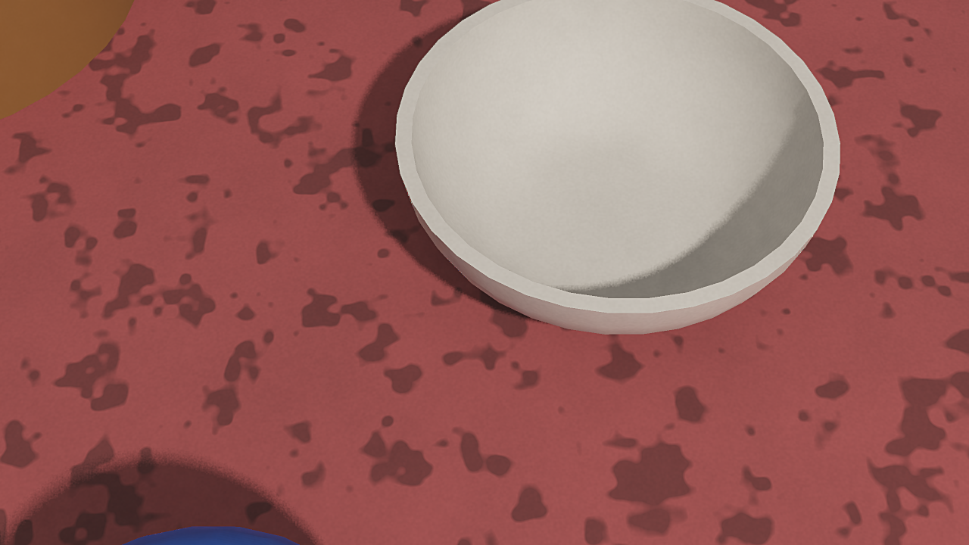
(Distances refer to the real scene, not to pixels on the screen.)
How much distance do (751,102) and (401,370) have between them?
8.9 centimetres

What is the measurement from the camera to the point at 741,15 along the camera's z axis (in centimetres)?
24.6

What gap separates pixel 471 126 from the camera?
9.89 inches

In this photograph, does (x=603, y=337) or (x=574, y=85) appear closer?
(x=603, y=337)

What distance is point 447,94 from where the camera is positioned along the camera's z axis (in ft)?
0.80

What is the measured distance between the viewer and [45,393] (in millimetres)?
230

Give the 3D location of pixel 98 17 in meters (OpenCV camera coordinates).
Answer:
(-0.087, -0.057, 0.276)

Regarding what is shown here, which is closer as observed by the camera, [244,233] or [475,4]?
[244,233]

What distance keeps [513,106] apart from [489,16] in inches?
0.81

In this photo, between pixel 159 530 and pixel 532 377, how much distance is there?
0.237ft

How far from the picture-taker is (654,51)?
0.26 metres

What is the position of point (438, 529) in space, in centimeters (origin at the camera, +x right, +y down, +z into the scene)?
(-0.8, 4.5, 21.4)

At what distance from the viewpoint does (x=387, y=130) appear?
0.27 meters

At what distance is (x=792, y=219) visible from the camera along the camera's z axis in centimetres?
22.9

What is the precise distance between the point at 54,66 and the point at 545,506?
147mm

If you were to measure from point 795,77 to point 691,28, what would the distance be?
2.6 cm

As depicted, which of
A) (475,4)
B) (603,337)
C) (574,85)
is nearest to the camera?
(603,337)

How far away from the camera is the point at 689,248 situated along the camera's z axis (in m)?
0.24

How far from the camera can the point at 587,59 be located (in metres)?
0.26

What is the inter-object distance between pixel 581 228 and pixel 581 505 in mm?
58

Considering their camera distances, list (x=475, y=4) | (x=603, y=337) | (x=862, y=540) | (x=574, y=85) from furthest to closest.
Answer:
(x=475, y=4) > (x=574, y=85) > (x=603, y=337) > (x=862, y=540)

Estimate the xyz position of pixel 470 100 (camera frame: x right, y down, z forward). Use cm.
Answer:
(-0.3, -3.5, 25.1)
